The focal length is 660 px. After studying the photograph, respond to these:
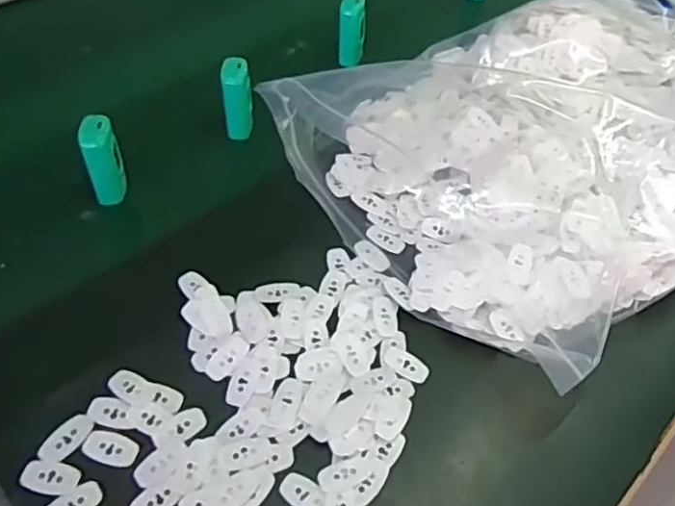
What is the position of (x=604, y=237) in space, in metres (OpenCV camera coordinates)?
(0.189, -0.011, 0.454)

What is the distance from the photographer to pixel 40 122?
1.984ft

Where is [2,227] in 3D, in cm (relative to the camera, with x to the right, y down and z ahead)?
(-25.0, -2.0, 51.3)

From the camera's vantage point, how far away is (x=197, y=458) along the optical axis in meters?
0.40

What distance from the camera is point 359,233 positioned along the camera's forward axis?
50.3 centimetres

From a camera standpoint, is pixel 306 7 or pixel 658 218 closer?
pixel 658 218

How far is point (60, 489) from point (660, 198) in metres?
0.44

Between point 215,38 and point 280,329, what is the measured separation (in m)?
0.39

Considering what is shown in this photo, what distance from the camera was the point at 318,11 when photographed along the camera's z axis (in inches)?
29.08

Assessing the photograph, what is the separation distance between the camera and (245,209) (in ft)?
1.71

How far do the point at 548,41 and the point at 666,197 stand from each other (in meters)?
0.20

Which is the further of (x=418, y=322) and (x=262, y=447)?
(x=418, y=322)

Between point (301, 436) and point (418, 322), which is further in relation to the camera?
point (418, 322)

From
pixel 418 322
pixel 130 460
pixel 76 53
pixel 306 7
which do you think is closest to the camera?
pixel 130 460

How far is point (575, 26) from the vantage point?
0.59m

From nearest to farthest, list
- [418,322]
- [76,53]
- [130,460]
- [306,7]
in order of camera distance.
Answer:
1. [130,460]
2. [418,322]
3. [76,53]
4. [306,7]

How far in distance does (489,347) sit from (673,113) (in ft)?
0.86

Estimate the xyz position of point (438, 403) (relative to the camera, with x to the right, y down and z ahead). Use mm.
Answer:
(65, 96, 426)

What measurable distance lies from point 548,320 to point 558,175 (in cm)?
12.2

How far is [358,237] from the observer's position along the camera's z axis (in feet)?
1.64

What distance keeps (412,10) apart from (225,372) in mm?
519

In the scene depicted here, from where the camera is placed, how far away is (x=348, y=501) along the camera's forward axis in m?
0.39

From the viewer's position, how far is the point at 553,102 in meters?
0.56
